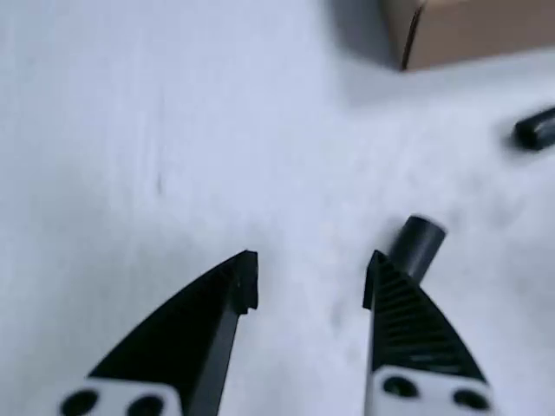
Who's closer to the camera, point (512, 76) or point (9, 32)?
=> point (512, 76)
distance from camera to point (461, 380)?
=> approx. 0.075 m
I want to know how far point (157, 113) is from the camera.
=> approx. 0.236 m
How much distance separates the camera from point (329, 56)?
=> approx. 0.235 m
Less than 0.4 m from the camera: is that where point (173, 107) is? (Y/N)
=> Y
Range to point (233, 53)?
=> approx. 0.245 m
